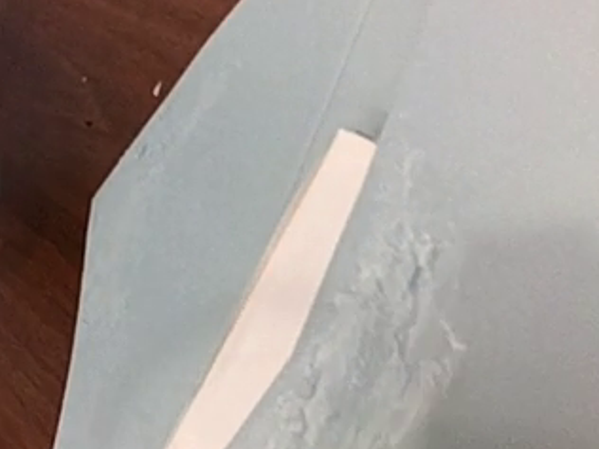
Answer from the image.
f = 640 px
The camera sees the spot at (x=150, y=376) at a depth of 16.5 cm.
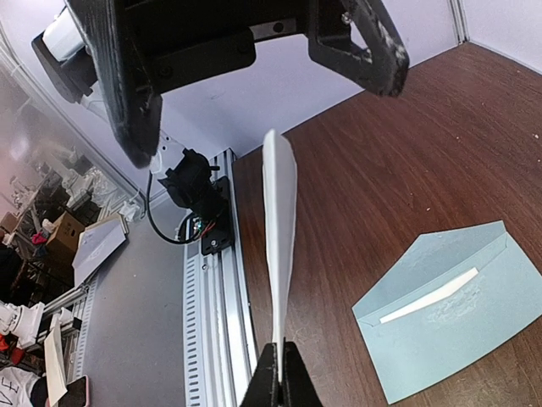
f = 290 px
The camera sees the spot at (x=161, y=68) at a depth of 11.7 cm.
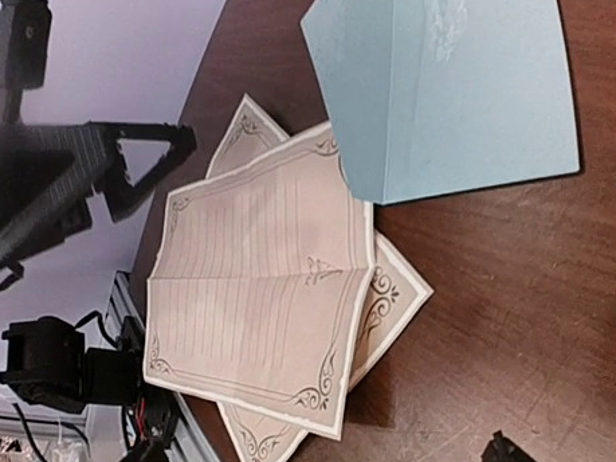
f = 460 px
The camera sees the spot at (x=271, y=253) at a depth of 31.5 cm.
